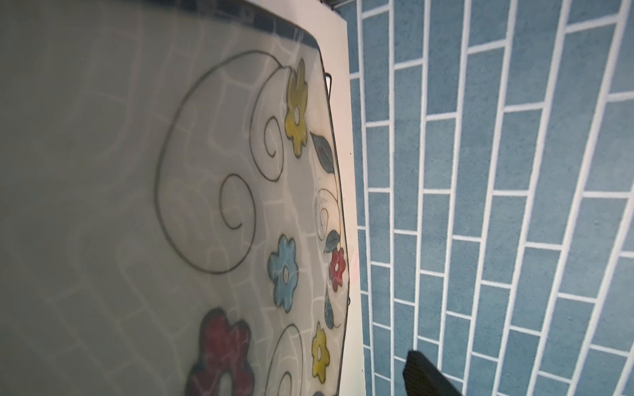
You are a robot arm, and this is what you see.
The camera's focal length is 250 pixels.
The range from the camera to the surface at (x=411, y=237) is 381 millimetres.
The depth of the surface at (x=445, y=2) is 296 millimetres.
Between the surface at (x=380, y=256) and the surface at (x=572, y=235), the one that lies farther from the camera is the surface at (x=380, y=256).
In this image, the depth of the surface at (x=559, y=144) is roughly 277 millimetres.
